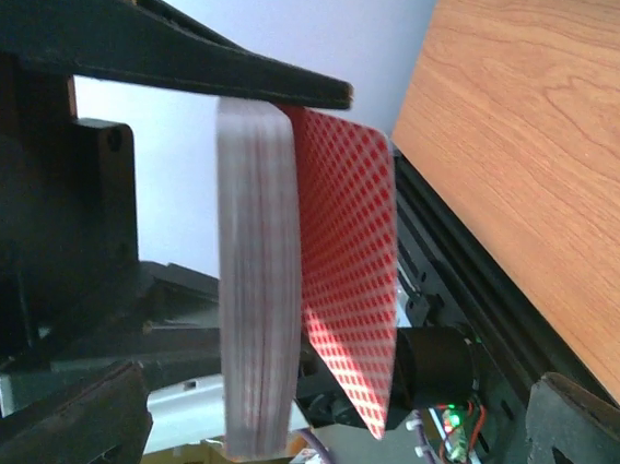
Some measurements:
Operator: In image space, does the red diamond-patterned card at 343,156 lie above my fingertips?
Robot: yes
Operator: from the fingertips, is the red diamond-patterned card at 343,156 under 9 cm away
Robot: yes
